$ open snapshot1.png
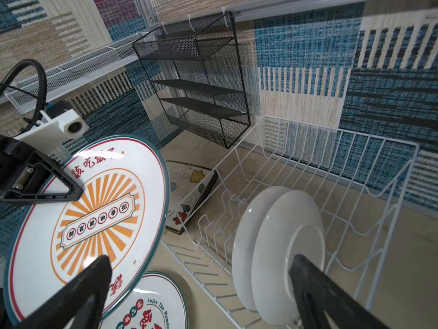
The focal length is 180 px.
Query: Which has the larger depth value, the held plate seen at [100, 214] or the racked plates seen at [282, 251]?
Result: The racked plates.
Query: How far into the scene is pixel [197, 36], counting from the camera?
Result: Around 54 cm.
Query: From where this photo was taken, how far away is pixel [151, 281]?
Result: Around 41 cm.
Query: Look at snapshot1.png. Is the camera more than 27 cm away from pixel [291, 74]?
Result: Yep.
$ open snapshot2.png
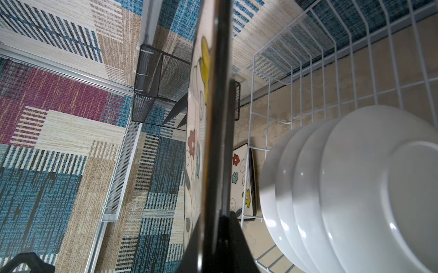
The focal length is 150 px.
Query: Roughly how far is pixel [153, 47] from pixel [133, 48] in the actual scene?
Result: Around 13 cm.
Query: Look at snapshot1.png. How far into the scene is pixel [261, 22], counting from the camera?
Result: Around 45 cm.
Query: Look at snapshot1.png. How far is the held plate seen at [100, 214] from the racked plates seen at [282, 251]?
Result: Around 24 cm.
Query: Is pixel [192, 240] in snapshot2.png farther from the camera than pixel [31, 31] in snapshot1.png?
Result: Nope.
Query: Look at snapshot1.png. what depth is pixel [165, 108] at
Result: Around 79 cm.
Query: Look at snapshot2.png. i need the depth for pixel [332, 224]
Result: Around 14 cm.
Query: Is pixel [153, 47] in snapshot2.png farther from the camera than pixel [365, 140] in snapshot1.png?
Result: Nope.
